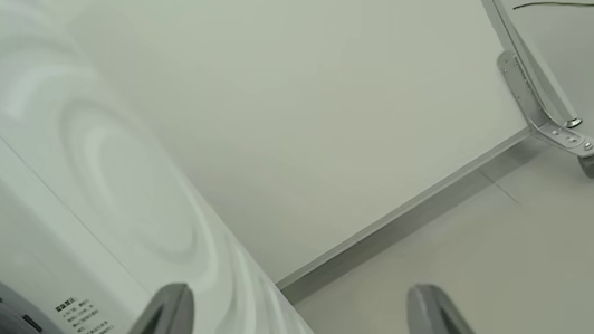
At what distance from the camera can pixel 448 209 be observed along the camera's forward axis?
127.9 centimetres

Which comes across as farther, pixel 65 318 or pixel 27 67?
pixel 27 67

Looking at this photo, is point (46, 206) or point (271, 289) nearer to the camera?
point (46, 206)

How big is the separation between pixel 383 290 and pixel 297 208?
0.821 ft

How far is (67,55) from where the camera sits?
808 millimetres

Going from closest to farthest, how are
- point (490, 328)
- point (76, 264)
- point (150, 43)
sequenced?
point (76, 264)
point (490, 328)
point (150, 43)

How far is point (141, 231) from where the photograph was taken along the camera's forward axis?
0.622 metres

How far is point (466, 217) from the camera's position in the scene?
120.6 cm

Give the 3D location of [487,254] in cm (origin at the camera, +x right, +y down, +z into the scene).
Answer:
(35.8, 16.2, 104.4)

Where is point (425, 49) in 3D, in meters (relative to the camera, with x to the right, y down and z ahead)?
(0.240, -0.213, 1.118)

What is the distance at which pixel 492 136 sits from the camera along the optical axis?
1195mm

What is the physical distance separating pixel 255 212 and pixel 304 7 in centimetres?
39.6

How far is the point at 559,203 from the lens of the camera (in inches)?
41.64

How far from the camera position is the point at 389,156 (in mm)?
1176

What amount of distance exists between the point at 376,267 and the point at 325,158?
0.280 m

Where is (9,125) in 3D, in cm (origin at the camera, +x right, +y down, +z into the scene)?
(-25.5, -3.6, 50.3)

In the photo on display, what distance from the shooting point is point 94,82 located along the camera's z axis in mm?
838

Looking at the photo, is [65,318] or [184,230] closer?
[65,318]

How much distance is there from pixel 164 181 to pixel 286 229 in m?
0.413

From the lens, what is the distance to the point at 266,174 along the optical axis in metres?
1.149

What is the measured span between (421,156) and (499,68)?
216mm

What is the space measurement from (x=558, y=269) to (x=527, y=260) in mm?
66

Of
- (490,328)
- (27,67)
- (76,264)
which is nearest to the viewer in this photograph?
(76,264)
